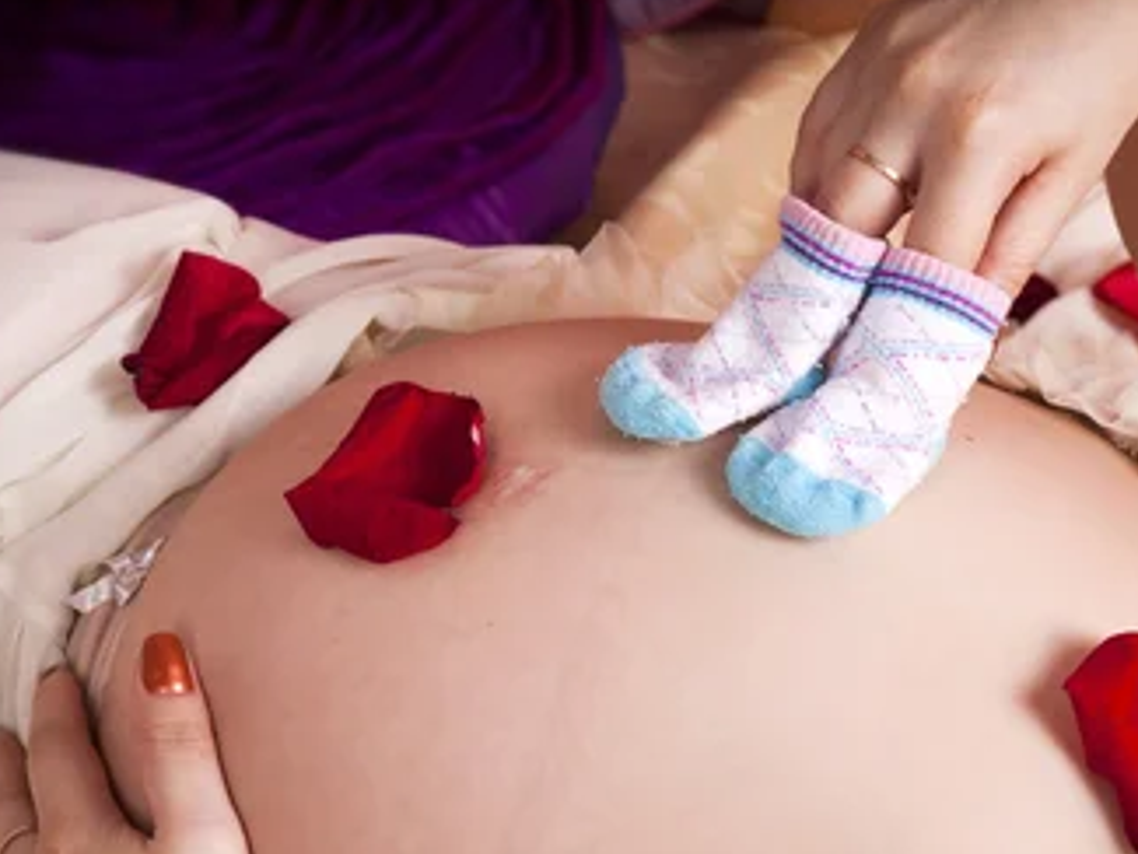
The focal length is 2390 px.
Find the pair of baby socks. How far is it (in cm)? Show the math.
Location: (821, 376)
Opposite edges: (628, 435), (1010, 302)
Size in pixels = √((1010 − 628)² + (435 − 302)²) = 404 px
Actual size ≈ 12.6 cm
Depth = focal length × actual size ÷ size in pixels = 2390 × 12.6 ÷ 404 = 74.5 cm
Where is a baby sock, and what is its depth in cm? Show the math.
Location: (751, 337)
Opposite edges: (628, 435), (877, 239)
Size in pixels = √((877 − 628)² + (435 − 239)²) = 317 px
Actual size ≈ 9.9 cm
Depth = focal length × actual size ÷ size in pixels = 2390 × 9.9 ÷ 317 = 74.6 cm
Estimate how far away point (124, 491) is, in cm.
87.1
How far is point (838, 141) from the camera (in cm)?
76.0
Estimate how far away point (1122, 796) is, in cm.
73.8
